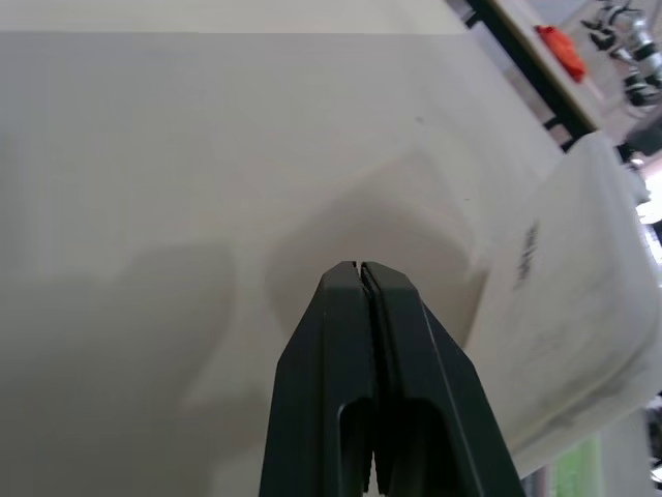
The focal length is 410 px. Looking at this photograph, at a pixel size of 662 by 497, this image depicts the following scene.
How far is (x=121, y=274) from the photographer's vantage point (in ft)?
0.355

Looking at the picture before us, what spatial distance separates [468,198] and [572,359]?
0.175m

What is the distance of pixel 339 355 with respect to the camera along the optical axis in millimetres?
63

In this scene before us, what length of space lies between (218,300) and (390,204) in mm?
110

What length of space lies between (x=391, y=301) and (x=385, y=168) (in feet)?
0.512

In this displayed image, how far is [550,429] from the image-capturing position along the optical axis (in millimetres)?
98

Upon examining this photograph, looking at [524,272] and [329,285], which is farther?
[524,272]

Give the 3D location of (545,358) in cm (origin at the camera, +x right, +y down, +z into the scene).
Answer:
(5.9, 3.0, 11.1)

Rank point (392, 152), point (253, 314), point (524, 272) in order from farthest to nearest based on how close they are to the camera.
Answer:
point (392, 152) > point (524, 272) > point (253, 314)

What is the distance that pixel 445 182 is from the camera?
25.4 centimetres

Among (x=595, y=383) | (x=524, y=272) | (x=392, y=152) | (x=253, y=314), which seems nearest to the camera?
(x=595, y=383)

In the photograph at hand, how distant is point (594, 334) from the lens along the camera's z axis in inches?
3.97

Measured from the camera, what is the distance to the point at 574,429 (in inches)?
3.74

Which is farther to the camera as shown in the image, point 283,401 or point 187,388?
point 187,388

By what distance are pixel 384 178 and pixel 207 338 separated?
13.1 centimetres

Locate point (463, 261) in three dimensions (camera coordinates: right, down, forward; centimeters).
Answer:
(7.2, 0.6, 22.1)

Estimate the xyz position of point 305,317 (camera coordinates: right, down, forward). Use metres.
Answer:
(-0.004, 0.012, 0.073)

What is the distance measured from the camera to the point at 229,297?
12.6cm

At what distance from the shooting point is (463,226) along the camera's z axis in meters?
0.241

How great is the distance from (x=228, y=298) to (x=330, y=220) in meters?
0.062

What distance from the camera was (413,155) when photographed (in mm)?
245

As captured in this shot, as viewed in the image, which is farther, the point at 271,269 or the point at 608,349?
the point at 271,269

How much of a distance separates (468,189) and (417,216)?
0.243 feet
